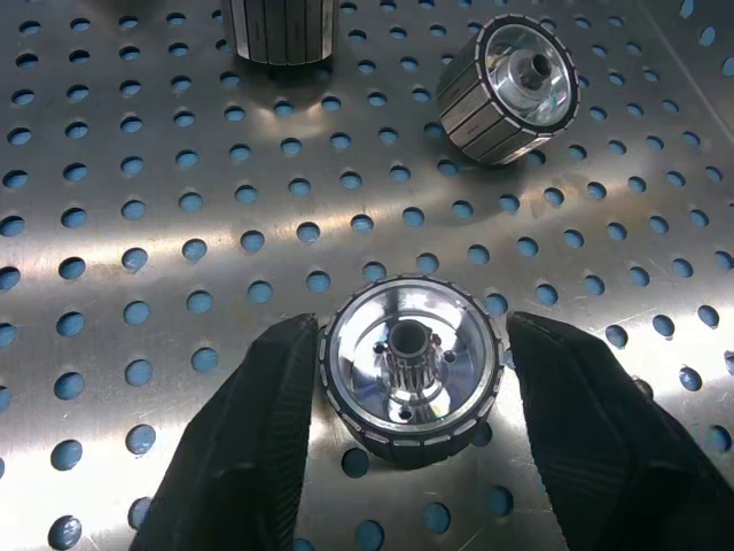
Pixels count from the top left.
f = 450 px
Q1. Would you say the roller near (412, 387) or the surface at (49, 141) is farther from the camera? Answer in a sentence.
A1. The farther one is the surface at (49, 141).

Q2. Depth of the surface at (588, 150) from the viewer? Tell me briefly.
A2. Roughly 17.9 cm.

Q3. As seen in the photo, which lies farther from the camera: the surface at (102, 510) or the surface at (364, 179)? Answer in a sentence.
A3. The surface at (364, 179) is the more distant one.

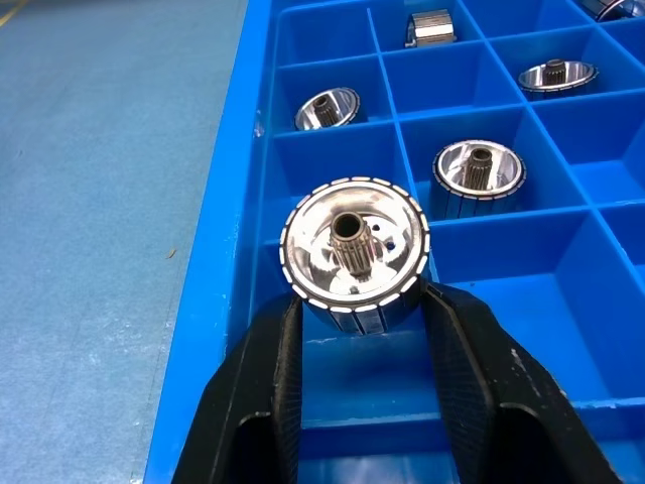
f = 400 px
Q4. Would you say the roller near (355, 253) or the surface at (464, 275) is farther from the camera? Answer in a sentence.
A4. The farther one is the surface at (464, 275).

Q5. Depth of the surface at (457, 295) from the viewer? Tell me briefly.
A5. Roughly 9.2 cm.

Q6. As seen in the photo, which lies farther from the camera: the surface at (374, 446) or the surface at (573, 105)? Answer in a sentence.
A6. The surface at (573, 105) is the more distant one.

